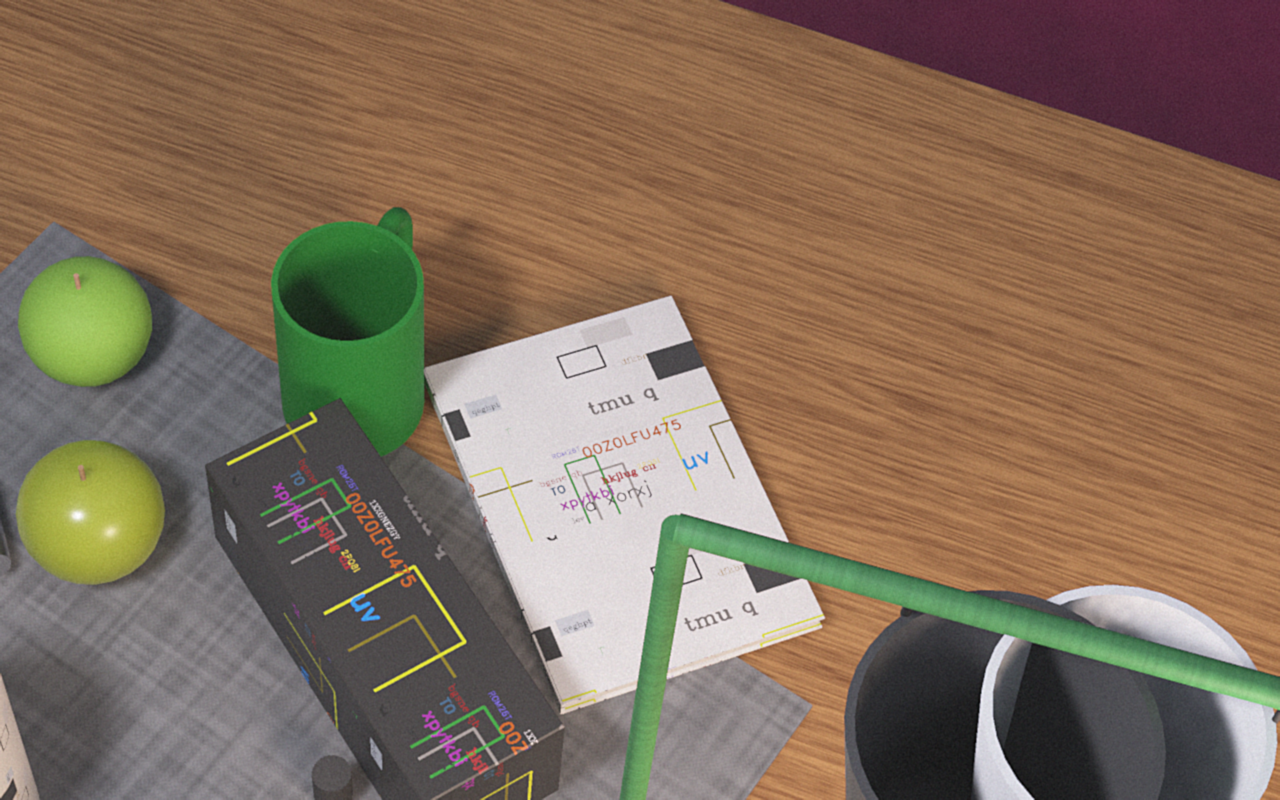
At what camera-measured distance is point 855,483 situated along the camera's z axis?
1.300m

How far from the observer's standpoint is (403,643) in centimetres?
115.6

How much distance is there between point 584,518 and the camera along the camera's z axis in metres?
1.264

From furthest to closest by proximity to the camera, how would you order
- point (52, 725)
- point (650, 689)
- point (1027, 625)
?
point (52, 725)
point (650, 689)
point (1027, 625)

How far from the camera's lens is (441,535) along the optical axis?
126.6cm

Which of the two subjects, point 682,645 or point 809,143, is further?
point 809,143

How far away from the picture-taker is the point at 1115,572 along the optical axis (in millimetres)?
1283

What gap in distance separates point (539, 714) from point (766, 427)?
0.237m

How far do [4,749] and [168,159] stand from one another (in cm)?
39.8

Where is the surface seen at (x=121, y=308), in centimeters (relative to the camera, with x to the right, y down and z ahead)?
(-24.9, -4.4, 126.0)

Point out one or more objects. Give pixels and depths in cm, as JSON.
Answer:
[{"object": "cap", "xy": [332, 779], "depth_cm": 117.1}, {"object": "box", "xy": [381, 617], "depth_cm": 116.2}]

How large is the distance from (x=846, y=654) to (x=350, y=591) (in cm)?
24.4

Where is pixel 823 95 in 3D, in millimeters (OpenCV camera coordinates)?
(100, -166, 1428)

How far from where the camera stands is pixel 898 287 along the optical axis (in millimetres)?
1364

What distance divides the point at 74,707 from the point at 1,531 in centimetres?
9.3

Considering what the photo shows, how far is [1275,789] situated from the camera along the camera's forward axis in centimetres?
122.8

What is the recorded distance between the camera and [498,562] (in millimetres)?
1259

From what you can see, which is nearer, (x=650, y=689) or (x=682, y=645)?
(x=650, y=689)
